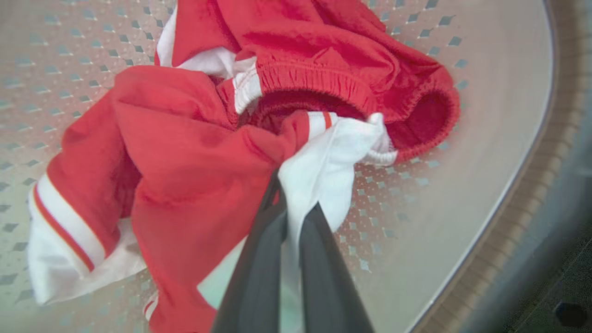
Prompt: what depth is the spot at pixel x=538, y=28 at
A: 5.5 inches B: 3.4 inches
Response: B

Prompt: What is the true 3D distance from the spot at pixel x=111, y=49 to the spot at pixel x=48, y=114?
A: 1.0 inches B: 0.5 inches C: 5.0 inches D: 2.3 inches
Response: D

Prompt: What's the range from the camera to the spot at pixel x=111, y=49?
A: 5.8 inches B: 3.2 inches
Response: A

